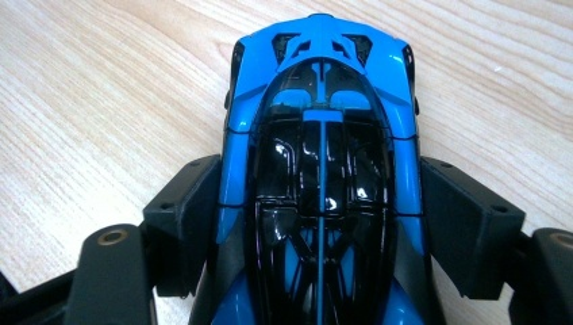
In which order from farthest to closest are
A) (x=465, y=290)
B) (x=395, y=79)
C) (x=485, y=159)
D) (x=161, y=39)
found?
1. (x=161, y=39)
2. (x=485, y=159)
3. (x=395, y=79)
4. (x=465, y=290)

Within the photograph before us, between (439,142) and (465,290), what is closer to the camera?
(465,290)

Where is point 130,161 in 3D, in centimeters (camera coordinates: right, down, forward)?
(-6.5, 0.0, 12.3)

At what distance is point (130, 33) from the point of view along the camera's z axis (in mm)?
151

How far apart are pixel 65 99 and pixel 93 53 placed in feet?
0.092

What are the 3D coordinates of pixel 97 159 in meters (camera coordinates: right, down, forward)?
(-0.080, -0.001, 0.124)

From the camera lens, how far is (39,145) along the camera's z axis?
12.8 centimetres

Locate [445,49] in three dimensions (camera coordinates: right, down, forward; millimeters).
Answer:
(74, -52, 136)

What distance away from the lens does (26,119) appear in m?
0.134

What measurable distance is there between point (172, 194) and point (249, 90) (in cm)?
4.0

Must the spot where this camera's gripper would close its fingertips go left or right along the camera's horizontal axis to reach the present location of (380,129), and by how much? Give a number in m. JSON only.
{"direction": "right", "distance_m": 0.017}

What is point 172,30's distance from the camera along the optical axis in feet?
0.490

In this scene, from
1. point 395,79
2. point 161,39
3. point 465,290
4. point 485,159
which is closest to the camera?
point 465,290

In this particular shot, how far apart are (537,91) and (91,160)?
0.631 ft

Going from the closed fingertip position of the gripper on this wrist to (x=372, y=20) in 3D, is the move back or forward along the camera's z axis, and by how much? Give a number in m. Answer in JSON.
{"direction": "forward", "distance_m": 0.032}

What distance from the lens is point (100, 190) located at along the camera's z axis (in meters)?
0.119

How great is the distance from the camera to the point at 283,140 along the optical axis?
0.076 m

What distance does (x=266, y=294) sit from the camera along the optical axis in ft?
0.221

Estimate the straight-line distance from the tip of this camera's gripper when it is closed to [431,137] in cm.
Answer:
5.4

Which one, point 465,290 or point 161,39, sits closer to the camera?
point 465,290

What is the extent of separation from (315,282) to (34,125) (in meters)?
0.145

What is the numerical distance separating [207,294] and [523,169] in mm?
122

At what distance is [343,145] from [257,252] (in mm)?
34

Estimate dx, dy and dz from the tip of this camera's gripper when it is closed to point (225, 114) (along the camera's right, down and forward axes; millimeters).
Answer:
(-36, -27, 17)

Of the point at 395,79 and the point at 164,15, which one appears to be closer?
the point at 395,79

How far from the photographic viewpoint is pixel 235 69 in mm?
95

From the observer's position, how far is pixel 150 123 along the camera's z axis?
12.9 cm
